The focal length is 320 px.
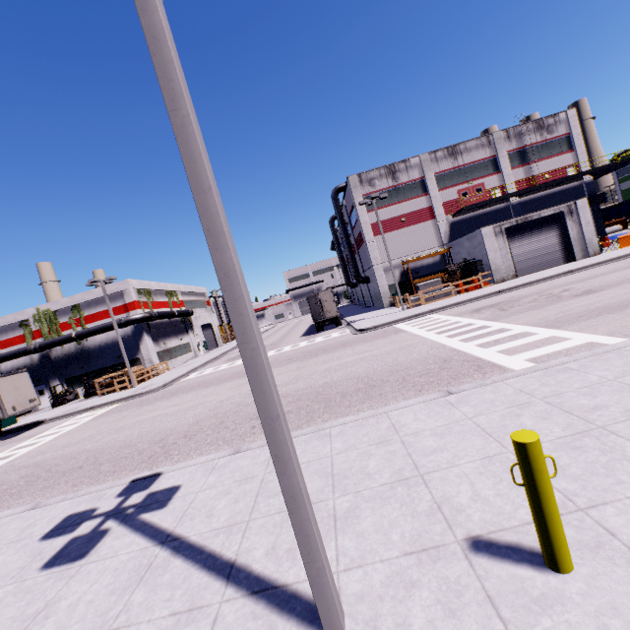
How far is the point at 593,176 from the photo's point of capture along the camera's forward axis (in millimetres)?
33594

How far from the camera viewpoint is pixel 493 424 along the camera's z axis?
529 cm

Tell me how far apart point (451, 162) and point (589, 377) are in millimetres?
34592

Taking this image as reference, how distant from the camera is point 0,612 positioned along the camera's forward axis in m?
4.21

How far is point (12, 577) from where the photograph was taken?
4.93 metres

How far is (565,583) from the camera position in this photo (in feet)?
8.56

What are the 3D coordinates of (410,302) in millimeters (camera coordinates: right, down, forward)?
(8265, -1060, 27125)

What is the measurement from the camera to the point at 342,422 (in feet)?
23.4

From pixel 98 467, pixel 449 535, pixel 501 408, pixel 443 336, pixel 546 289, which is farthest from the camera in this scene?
pixel 546 289

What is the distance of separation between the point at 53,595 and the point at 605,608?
6.22 m

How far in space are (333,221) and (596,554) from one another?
5345 cm

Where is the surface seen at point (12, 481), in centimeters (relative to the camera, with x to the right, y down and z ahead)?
(-1058, 583, 1101)

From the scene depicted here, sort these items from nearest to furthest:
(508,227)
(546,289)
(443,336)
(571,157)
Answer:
(443,336) < (546,289) < (508,227) < (571,157)

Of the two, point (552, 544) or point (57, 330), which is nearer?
point (552, 544)

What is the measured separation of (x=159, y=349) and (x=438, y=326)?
32.1 metres

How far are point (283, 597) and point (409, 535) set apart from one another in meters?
1.48

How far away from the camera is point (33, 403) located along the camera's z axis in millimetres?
22609

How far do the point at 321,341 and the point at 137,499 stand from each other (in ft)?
62.5

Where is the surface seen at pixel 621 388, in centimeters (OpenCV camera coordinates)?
(513, 123, 527)

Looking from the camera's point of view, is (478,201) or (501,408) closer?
(501,408)

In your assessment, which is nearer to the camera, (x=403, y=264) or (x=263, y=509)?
(x=263, y=509)

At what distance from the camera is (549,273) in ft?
77.8

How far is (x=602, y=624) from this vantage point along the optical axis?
2273 mm
